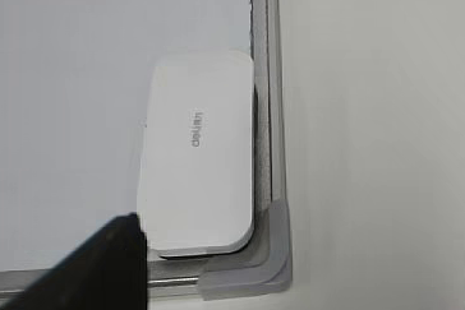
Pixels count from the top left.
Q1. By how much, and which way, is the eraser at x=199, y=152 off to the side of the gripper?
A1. Left by 5.4 cm

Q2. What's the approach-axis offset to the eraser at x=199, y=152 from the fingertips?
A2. 20.3 cm

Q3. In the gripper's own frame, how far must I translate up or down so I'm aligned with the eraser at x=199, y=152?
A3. Down by 8.0 cm

